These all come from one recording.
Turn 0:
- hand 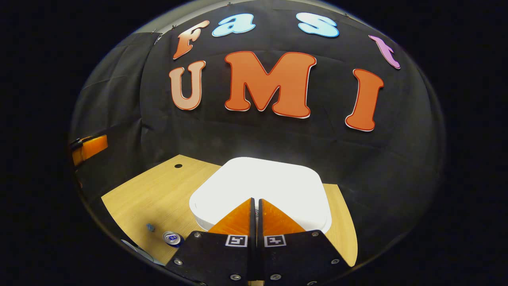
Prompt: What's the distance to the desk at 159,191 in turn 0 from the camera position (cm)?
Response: The desk at 159,191 in turn 0 sits about 45.6 cm away.

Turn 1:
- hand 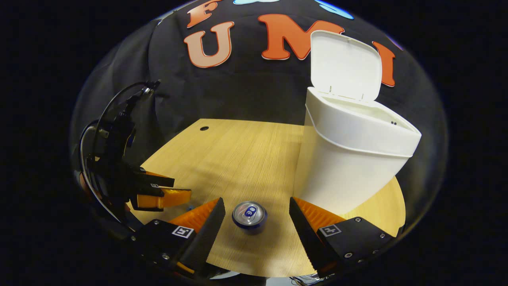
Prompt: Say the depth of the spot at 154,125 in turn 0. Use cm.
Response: The camera is 63.5 cm from the spot at 154,125 in turn 0.

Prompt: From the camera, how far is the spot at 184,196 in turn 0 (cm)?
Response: 46.7 cm from the camera.

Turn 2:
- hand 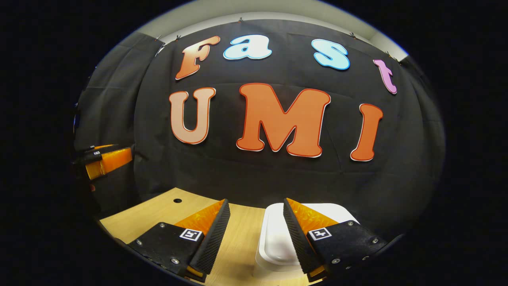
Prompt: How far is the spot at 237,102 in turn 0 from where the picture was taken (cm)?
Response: Somewhere near 50.7 cm.

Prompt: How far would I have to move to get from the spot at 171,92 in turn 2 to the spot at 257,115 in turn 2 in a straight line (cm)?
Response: About 51.8 cm, straight-line.

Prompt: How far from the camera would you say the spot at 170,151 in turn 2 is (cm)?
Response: 64.2 cm, roughly.

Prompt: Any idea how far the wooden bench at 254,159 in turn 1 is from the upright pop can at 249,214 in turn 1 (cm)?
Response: ~28.4 cm

